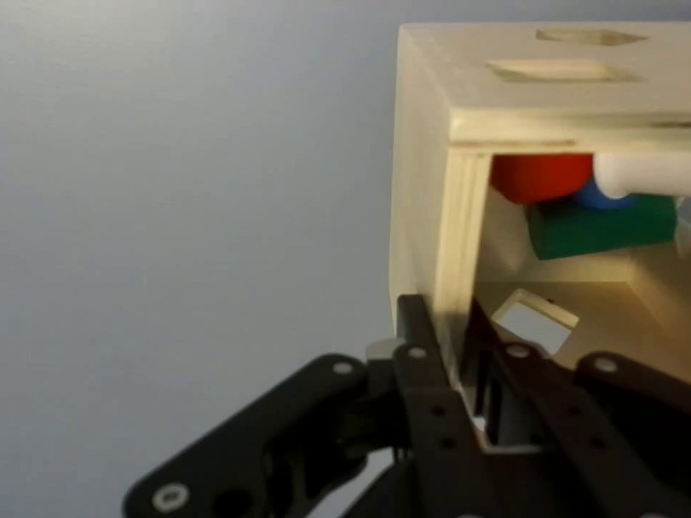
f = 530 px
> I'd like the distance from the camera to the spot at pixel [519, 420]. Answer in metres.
0.109
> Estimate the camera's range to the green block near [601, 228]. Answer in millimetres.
251
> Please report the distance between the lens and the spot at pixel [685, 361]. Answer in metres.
0.244
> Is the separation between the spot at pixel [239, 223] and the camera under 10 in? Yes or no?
no
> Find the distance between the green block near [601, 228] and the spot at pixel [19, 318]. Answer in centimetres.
43.5
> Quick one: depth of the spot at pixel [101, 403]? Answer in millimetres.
465
